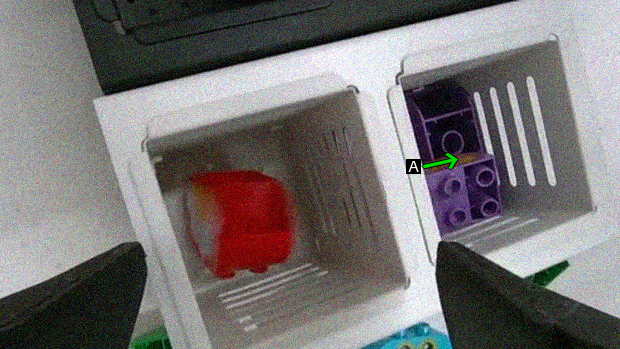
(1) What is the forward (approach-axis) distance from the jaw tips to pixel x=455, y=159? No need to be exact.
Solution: 9 centimetres
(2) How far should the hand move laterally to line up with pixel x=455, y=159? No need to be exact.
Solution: right by 8 centimetres
